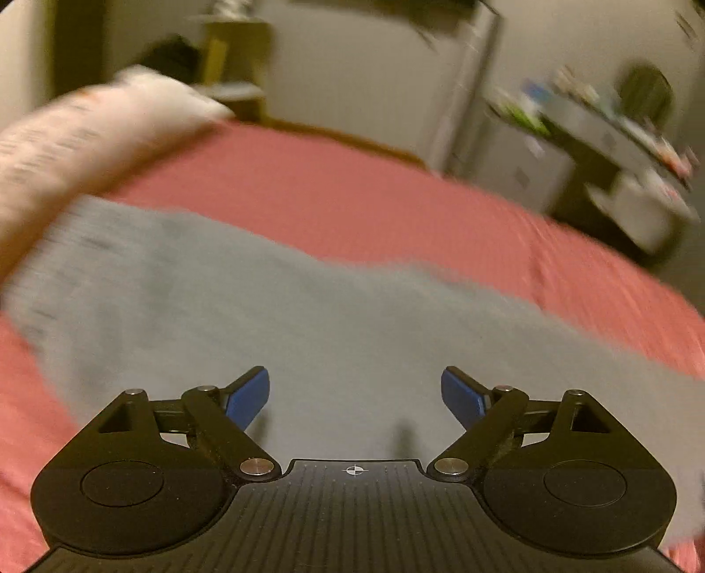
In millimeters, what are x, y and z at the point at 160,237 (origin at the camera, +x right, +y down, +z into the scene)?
(-175, -48, 257)

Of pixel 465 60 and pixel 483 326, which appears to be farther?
pixel 465 60

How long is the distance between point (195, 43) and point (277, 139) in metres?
1.719

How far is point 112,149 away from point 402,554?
0.441 m

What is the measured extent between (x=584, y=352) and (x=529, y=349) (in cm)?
7.7

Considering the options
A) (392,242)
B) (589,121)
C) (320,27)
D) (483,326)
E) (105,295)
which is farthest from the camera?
(320,27)

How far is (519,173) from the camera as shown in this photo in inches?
49.87

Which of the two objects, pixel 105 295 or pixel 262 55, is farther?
pixel 262 55

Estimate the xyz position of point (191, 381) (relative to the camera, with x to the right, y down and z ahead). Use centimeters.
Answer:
(-10.6, 5.9, 19.0)

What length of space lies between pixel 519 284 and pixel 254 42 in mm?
1848

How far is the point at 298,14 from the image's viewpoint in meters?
1.302

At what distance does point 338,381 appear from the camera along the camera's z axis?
216 mm

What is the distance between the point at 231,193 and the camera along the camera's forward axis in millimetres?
344

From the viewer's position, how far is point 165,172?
35.3cm

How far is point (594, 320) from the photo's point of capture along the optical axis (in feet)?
1.083

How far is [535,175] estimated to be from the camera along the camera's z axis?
1.253 m

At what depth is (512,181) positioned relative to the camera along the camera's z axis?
130.0cm

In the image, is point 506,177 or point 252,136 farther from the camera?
point 506,177

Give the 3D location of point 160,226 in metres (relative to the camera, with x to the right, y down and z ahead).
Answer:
(-0.183, -0.061, 0.267)

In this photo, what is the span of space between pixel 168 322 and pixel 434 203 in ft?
1.138

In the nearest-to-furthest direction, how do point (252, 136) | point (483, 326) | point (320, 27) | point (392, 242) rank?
point (483, 326), point (392, 242), point (252, 136), point (320, 27)

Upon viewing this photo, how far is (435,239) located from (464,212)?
0.339ft

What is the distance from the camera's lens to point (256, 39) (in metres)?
1.353
